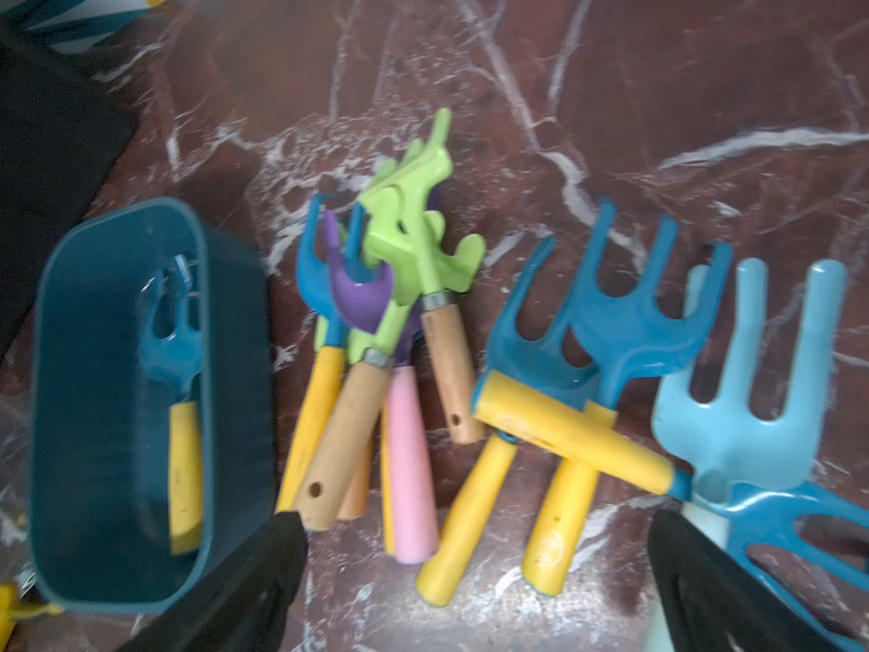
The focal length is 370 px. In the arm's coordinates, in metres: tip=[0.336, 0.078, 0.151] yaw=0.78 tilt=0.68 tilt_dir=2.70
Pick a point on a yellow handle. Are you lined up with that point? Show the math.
Yellow handle: at (184, 419)
Spot straight below the gripper: (535, 445)
Gap right in the image: about -0.262 m
Gap up in the image: about 0.008 m
Image right, in the arm's axes = (cos(yaw), sin(yaw)) = (cos(0.78), sin(0.78)) = (0.711, 0.703)
Image up, in the arm's axes = (-sin(yaw), cos(yaw)) = (-0.703, 0.711)
Move = gap right * image right + gap up * image up = -0.262 * (0.711, 0.703) + 0.008 * (-0.703, 0.711) = (-0.192, -0.178) m
Target = tip + move = (0.336, 0.078) + (-0.192, -0.178) = (0.144, -0.100) m
Distance to move = sqrt((-0.192)^2 + (-0.178)^2) = 0.262 m
Lined up (within 0.02 m)? 0.262 >= 0.02, so no
